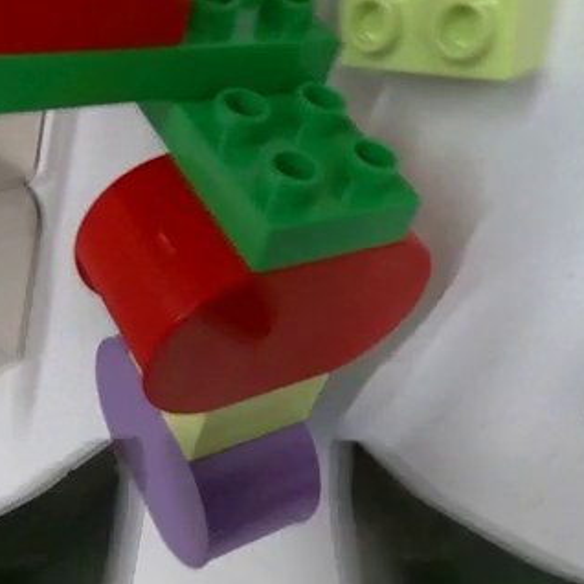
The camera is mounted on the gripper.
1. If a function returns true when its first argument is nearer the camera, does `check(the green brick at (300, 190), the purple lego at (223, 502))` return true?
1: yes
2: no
1
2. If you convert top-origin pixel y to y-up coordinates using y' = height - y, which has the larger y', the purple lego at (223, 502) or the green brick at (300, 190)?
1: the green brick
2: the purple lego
1
